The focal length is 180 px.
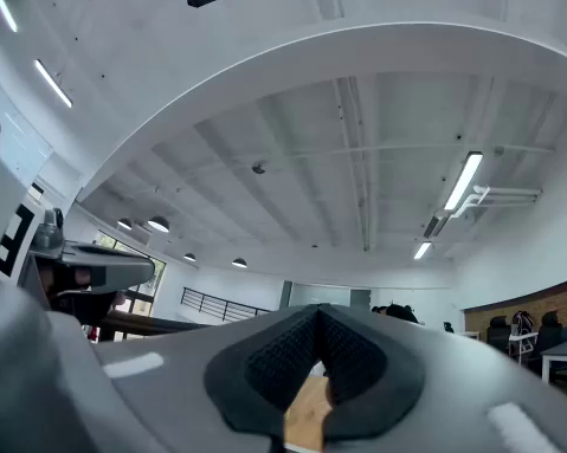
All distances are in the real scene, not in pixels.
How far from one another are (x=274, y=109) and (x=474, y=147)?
8.806ft

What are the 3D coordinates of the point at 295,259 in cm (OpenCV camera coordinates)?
(40.2, 117.7, 628.1)

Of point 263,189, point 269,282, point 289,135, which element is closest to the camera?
point 289,135

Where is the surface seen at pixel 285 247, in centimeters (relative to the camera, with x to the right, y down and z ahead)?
(7.8, 78.7, 659.7)

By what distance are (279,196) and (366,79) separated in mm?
2940

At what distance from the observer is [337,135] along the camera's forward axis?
2.196 m

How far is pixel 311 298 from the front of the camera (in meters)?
6.571

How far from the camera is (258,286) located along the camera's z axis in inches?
251.32

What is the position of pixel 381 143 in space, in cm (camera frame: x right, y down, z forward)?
(130.4, -114.0, 203.2)

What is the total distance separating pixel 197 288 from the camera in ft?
24.436

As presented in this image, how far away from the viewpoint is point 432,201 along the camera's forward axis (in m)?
2.641

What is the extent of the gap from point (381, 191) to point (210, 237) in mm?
6265

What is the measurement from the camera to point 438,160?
1.875m

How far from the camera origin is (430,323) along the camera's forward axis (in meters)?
3.620

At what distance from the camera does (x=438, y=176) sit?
2117mm

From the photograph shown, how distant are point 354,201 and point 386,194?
2.285ft

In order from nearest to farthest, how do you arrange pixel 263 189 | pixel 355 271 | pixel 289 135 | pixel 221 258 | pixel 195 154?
pixel 289 135
pixel 195 154
pixel 263 189
pixel 355 271
pixel 221 258

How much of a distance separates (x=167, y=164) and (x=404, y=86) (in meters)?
4.537

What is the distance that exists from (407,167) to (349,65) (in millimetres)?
2341

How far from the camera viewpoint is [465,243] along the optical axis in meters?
3.135

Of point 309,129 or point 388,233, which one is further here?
point 388,233

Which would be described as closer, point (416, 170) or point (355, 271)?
point (416, 170)

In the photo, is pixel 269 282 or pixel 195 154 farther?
pixel 269 282
